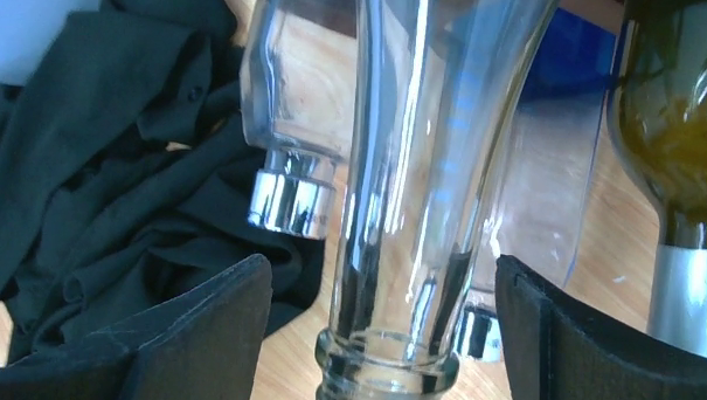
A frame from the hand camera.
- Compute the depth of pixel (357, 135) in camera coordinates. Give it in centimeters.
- About 11.7 cm.
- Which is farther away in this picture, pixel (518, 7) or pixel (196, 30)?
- The farther one is pixel (196, 30).
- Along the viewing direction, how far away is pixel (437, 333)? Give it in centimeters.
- Looks like 11.1 cm.
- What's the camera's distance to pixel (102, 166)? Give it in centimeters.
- Its depth is about 38.6 cm.
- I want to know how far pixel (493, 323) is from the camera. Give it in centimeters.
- That's 23.2 cm.
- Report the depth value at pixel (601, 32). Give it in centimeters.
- It's 23.2 cm away.
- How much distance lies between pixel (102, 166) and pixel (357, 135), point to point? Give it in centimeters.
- My estimate is 32.7 cm.
